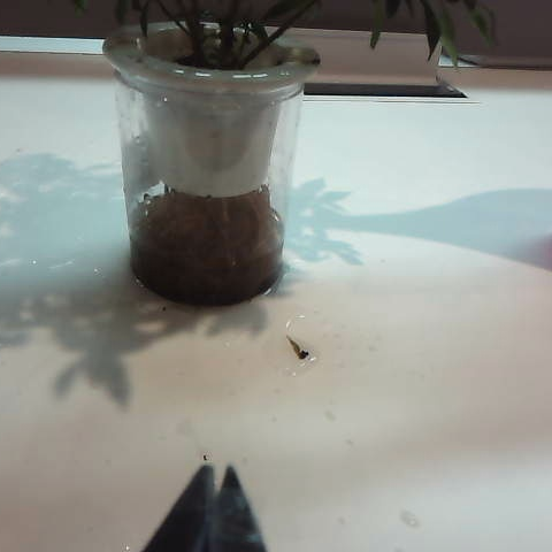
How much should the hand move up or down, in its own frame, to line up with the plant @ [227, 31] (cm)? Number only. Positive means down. -6.0
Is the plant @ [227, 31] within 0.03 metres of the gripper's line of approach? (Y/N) N
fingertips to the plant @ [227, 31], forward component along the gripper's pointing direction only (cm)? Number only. 21.6
